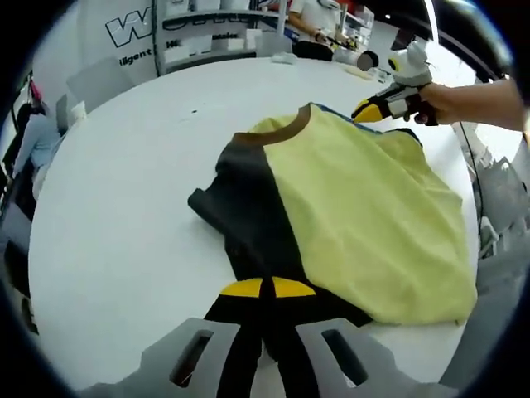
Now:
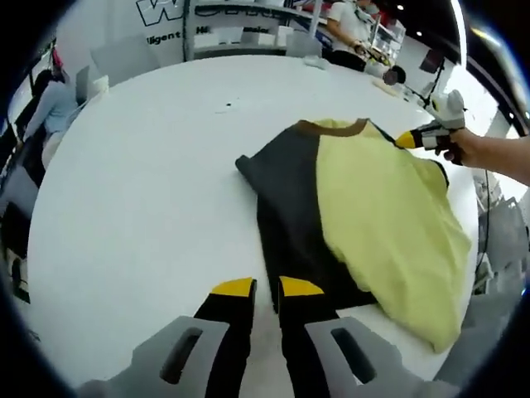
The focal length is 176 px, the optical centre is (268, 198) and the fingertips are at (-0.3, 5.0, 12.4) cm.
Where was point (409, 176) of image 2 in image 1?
[379, 155]
